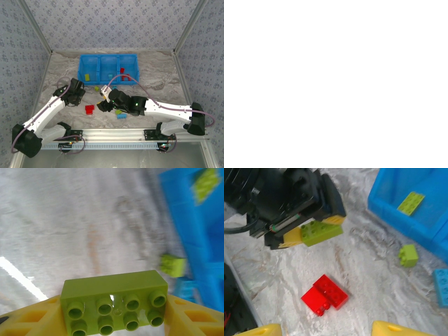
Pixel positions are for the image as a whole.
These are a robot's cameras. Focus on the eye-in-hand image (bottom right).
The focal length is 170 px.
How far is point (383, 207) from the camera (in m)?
0.333
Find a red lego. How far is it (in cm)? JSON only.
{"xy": [324, 295], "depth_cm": 30.4}
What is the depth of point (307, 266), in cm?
36.9
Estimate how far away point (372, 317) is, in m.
0.293
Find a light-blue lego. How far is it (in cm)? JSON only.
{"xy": [447, 287], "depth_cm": 27.1}
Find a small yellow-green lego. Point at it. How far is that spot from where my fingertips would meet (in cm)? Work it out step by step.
Where the fingertips would meet: at (326, 330), depth ~ 9.3 cm
Small yellow-green lego: at (408, 254), depth ~ 30.0 cm
Ahead = object depth - fingertip depth = 30.0 - 9.3 = 20.7 cm
Right of the fingertips ~ 14.9 cm
Down from the fingertips ~ -5.5 cm
Distance = sqrt(ahead**2 + right**2 + down**2) = sqrt(20.7**2 + 14.9**2 + (-5.5)**2) = 26.1 cm
